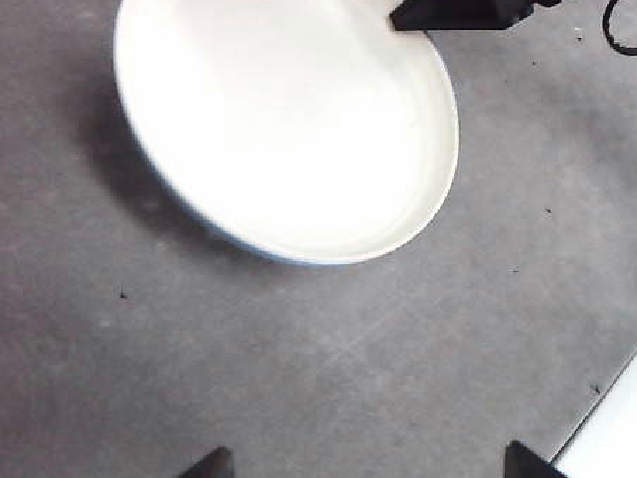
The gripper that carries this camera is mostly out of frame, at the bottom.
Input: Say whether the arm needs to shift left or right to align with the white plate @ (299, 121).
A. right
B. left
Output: B
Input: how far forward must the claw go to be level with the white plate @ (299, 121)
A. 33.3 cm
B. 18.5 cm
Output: A
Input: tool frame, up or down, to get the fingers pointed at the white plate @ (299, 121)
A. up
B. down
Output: A
